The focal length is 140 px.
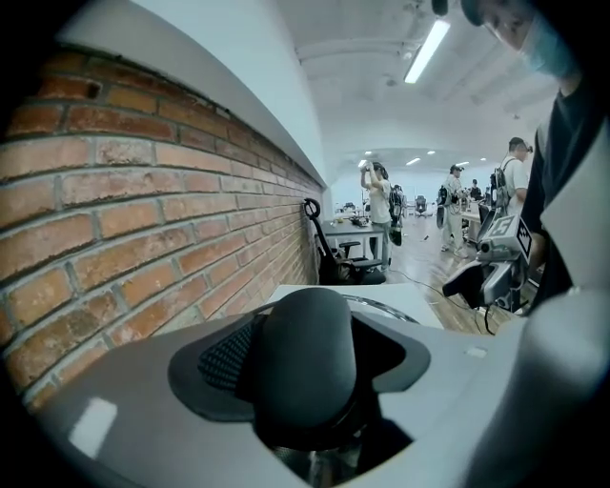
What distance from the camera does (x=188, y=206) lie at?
0.858 feet

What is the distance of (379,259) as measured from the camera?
1.121 metres

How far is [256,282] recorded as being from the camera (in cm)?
50.9

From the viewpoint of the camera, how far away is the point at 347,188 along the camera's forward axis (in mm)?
4548

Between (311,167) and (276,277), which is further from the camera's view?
(311,167)

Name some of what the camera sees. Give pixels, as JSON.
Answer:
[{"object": "lid handle", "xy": [307, 357]}]

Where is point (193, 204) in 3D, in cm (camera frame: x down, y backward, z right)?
(-9.3, -27.6, -25.0)

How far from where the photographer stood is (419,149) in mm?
1988

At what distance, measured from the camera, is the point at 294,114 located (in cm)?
61.3

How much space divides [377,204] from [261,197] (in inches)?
73.41

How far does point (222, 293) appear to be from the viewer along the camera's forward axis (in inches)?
13.60

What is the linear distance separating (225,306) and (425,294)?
209.8cm

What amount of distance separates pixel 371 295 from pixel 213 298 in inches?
20.59

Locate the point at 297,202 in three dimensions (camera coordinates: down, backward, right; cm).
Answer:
(-33.1, -109.4, -4.5)

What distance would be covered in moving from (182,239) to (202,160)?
0.674ft

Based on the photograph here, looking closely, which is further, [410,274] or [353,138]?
[353,138]

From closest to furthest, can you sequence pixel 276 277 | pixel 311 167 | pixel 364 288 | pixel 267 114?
pixel 267 114 → pixel 364 288 → pixel 276 277 → pixel 311 167

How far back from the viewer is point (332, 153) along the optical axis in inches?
98.46
